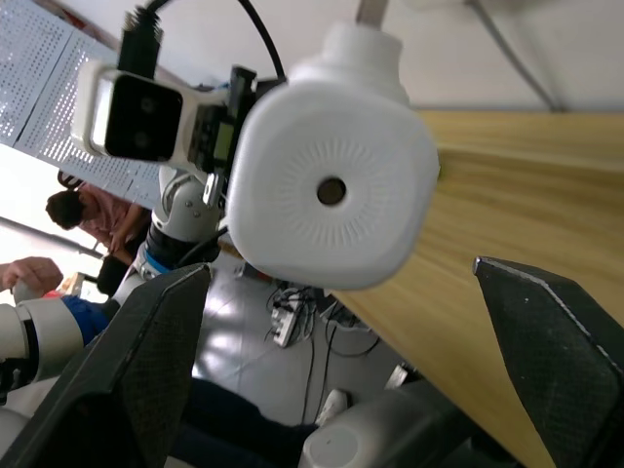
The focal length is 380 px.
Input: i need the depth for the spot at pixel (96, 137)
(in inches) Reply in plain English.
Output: In this image, the depth of the spot at pixel (96, 137) is roughly 7.0in.
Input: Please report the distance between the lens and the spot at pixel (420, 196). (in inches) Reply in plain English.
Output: In this image, the depth of the spot at pixel (420, 196) is roughly 4.0in.
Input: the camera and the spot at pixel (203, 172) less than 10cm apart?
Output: nope
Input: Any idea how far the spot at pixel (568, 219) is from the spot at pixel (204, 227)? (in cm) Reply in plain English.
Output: Between the spot at pixel (568, 219) and the spot at pixel (204, 227), the distance is 34.3cm.
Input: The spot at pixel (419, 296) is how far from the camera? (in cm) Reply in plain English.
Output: The distance from the camera to the spot at pixel (419, 296) is 48.6cm.
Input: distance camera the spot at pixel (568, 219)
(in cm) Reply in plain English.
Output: From where the picture was taken, the spot at pixel (568, 219) is about 36.2cm away.
